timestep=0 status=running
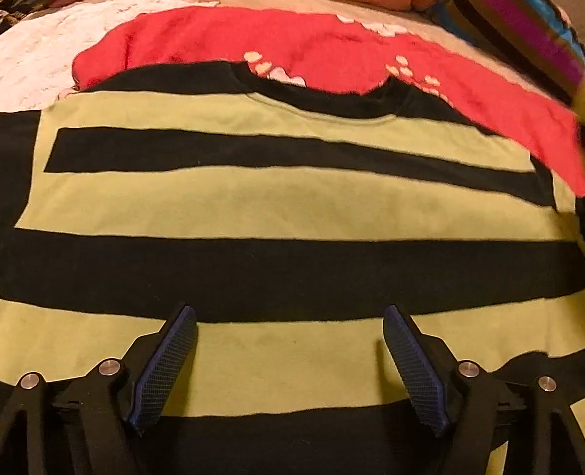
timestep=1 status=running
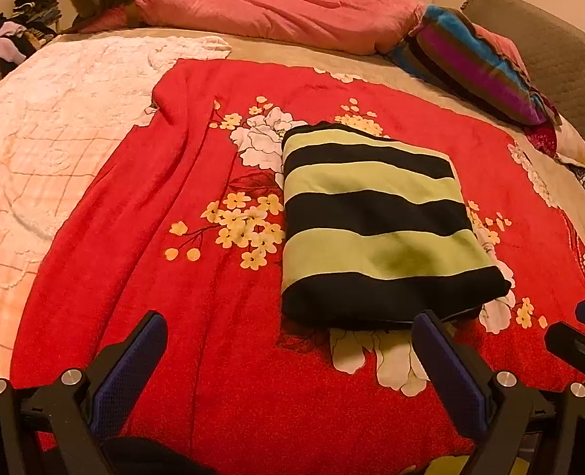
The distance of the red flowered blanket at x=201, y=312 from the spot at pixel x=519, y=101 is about 1.044 m.
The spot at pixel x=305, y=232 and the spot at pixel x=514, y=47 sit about 1.291 m from each other.
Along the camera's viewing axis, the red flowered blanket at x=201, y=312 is 0.231 m out.
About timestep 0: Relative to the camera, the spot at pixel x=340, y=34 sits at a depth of 0.307 m.
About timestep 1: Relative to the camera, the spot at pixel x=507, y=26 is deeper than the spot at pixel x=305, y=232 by 0.864 m.
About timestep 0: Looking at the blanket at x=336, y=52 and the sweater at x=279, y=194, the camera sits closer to the sweater.
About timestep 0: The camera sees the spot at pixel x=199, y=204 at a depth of 0.145 m.
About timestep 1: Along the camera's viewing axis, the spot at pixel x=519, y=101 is 0.687 m out.
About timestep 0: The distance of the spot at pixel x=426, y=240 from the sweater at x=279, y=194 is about 0.083 m.
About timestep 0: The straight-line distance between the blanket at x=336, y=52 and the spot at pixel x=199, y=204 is 0.246 m.
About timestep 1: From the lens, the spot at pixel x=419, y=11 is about 0.732 m away.
